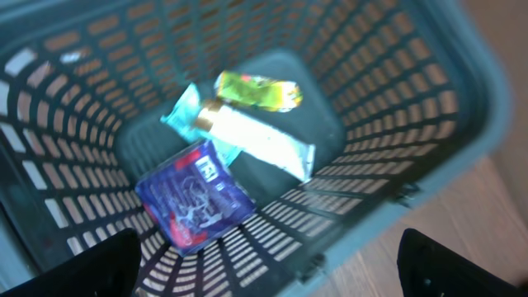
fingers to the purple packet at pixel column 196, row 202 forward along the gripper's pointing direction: 22cm
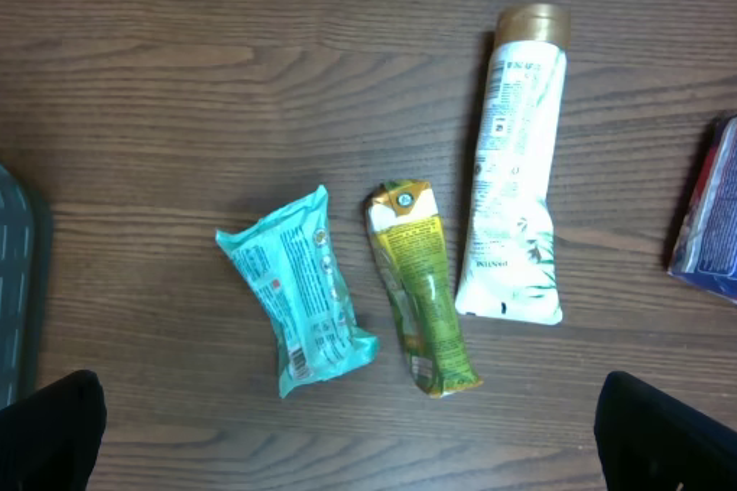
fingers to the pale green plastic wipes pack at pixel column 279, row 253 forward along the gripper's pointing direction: 21cm
